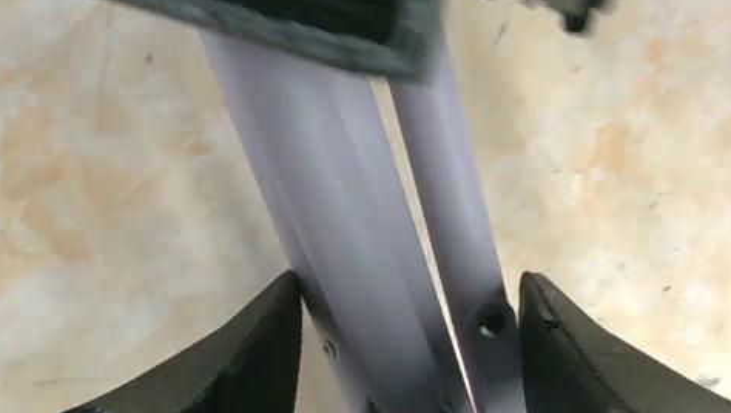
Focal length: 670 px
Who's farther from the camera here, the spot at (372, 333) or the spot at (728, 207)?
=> the spot at (728, 207)
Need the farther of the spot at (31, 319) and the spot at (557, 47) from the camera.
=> the spot at (557, 47)
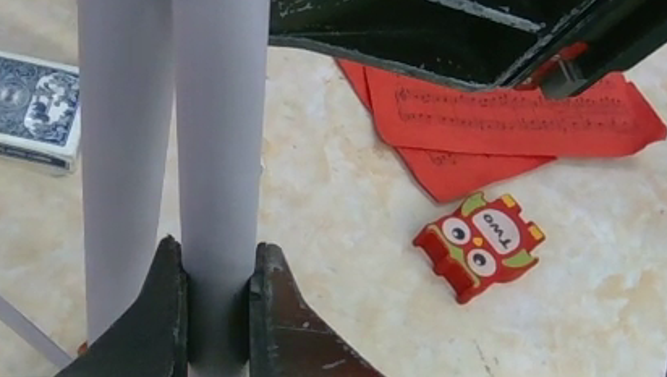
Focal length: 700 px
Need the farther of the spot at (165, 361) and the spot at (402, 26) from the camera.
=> the spot at (402, 26)
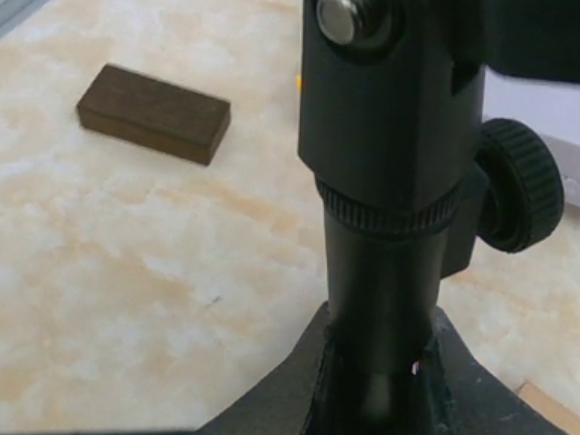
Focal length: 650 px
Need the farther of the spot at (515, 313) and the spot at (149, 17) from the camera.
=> the spot at (149, 17)
